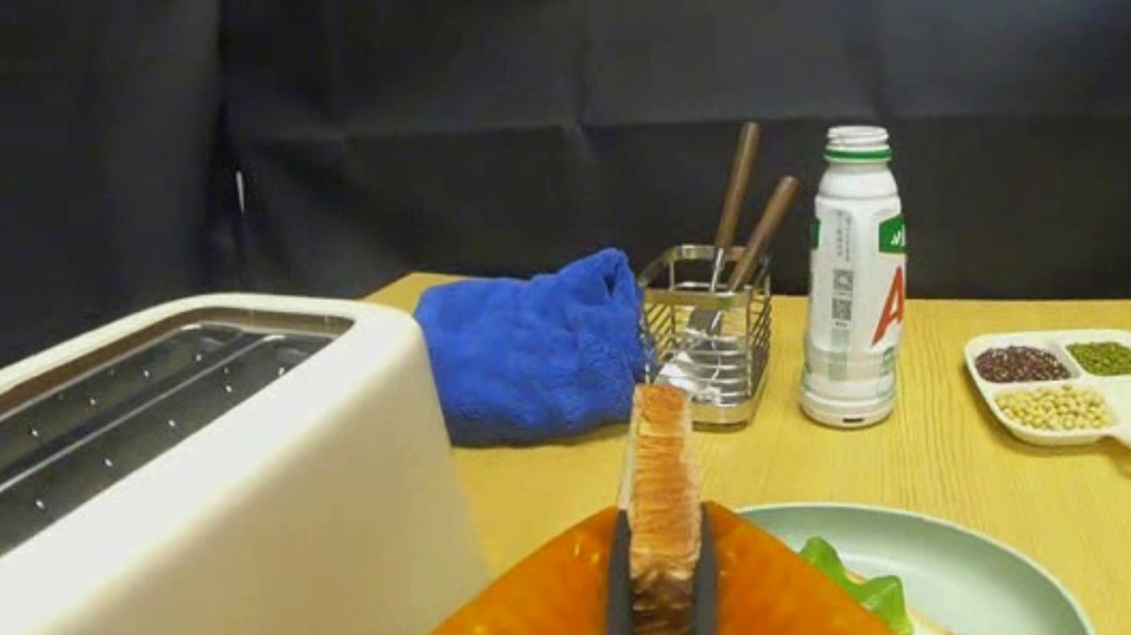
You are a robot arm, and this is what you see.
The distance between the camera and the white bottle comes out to 40.4 centimetres.
